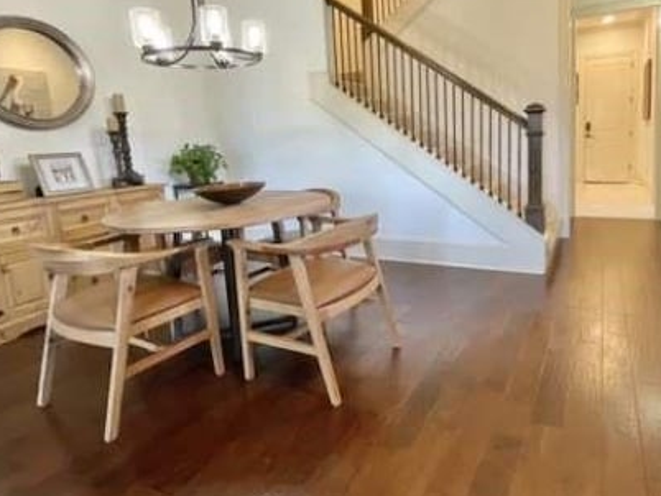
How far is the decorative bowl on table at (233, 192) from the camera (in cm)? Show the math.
Edges: (194, 191), (264, 186)
True size: about 35.5 cm
Size in the image = sqrt((264 - 194)^2 + (191 - 186)^2) = 70 px
Focal length: about 460 px
Depth = focal length * true size / size in the image = 460 * 35.5 / 70 = 233.3 cm
